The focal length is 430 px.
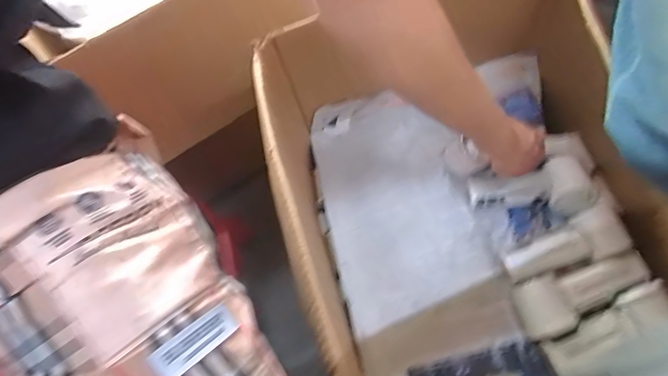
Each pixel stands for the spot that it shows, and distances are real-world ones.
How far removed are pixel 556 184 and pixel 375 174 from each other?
242 mm

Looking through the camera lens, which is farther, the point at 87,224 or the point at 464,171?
the point at 464,171

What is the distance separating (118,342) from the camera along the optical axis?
26.6 centimetres

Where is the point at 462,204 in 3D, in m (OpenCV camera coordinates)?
(0.174, 0.022, 0.585)

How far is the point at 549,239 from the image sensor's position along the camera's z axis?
53.8 cm

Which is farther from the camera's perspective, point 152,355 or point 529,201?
point 529,201

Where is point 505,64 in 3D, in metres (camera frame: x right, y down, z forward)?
(0.255, -0.183, 0.644)

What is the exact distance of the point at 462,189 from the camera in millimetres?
587

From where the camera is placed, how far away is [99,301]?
271mm

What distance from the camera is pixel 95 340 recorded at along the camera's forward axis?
0.868ft

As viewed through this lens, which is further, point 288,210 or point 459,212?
point 459,212

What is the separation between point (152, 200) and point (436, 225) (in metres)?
0.385

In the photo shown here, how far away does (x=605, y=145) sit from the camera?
607 millimetres

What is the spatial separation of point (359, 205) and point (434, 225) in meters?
0.108

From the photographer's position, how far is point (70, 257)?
0.907 ft

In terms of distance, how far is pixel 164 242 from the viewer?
30.9cm

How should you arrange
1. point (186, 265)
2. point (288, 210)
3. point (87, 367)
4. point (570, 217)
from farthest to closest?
1. point (570, 217)
2. point (288, 210)
3. point (186, 265)
4. point (87, 367)

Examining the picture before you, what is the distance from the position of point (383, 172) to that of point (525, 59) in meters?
0.266

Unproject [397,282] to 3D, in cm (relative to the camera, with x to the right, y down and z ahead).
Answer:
(8.1, 12.1, 55.8)

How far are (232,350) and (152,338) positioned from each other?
52mm

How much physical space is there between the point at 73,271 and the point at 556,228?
53.1 centimetres

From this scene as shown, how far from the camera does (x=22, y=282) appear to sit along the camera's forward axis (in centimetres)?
27.4

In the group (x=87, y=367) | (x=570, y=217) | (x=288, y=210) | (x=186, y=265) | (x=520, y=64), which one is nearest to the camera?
(x=87, y=367)
